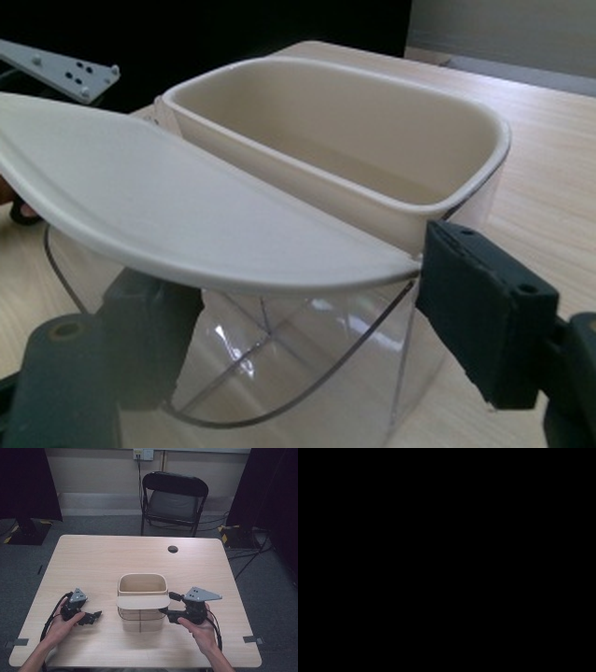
[request] Is the basket near <331, 121> more in the foreground than pixel <487, 153>? Yes or no?
[reply] No.
[request] What's the z-distance of pixel <307, 196> from the camera?
[reply] 14.7 centimetres.
[request] Check whether the distance from the camera to pixel <569, 70> exceeds 84 centimetres. Yes or no?
[reply] Yes.
[request] Give me the depth of pixel <421, 402>.
[reply] 21.4 centimetres.
[request] Which is the more faraway one, pixel <269, 383> or pixel <323, 202>?
[reply] Pixel <269, 383>.
[request] What is the depth value of pixel <267, 110>?
[reply] 24.2 centimetres.
